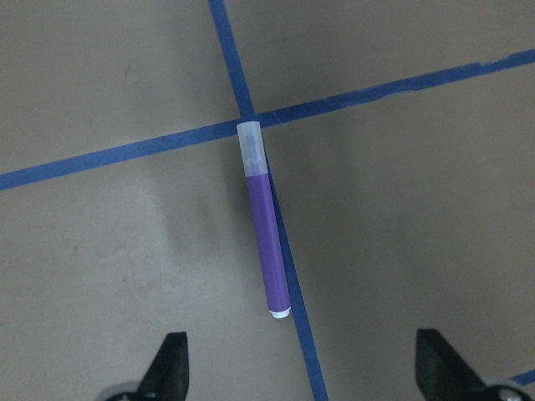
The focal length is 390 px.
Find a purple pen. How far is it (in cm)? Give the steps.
Pixel: (249, 134)
Edge pixels: (247, 121), (281, 317)
Span in the image = √((281 - 247)² + (317 - 121)²) = 199 px
True span ≈ 13.3 cm
Distance from the camera = focal length · true span / span in the image = 390 · 13.3 / 199 = 26.1 cm
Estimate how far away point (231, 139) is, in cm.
26.5
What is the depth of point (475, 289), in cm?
29.3
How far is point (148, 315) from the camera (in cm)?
26.4
